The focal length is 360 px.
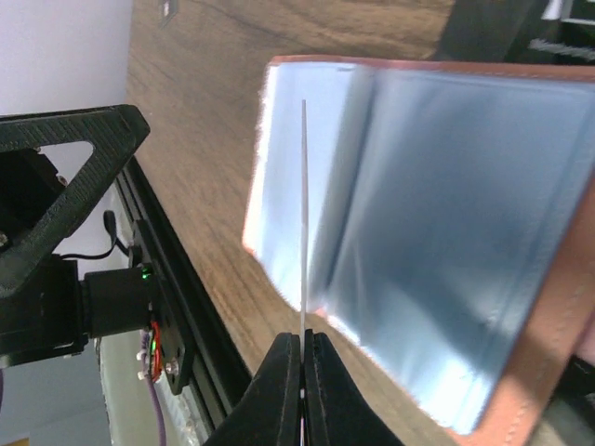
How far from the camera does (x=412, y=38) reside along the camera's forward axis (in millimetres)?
120

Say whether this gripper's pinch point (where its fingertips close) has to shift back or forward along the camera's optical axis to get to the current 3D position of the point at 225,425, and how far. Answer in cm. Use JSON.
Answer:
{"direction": "back", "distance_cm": 4.1}

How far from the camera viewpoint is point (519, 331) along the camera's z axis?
0.088 m

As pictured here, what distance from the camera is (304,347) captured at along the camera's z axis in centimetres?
8.5

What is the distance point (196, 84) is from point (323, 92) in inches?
6.92

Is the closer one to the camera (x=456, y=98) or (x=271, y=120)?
(x=456, y=98)

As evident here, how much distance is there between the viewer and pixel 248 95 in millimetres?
211

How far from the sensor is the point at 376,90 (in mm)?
120

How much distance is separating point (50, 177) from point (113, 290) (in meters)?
0.183

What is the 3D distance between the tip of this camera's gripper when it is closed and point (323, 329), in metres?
0.071

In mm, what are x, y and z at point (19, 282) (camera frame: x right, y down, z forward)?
(-108, 23, 140)

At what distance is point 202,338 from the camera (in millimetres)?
287

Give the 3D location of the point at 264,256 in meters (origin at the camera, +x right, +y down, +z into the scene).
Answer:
(-0.015, 0.017, 0.177)

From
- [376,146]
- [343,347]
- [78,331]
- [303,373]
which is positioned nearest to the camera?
[303,373]

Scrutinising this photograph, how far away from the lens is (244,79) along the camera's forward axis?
0.214 metres

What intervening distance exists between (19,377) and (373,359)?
4.120m

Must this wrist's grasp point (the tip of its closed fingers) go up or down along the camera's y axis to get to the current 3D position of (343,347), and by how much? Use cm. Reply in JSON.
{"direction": "down", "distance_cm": 1.9}

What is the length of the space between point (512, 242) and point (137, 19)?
47.2cm

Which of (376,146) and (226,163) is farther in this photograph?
(226,163)

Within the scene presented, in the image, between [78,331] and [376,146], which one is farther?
[78,331]

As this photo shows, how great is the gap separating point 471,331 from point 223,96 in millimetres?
203

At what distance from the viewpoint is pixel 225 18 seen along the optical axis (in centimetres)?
23.1

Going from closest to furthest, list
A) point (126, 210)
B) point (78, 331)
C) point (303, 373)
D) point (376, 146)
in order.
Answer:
point (303, 373), point (376, 146), point (78, 331), point (126, 210)

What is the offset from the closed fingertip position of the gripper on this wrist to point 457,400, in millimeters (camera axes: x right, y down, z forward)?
(44, 16, 6)

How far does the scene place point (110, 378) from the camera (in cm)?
69.3

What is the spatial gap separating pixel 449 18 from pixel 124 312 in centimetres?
33.7

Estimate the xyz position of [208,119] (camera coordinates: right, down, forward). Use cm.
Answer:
(-6.2, -7.4, 25.9)
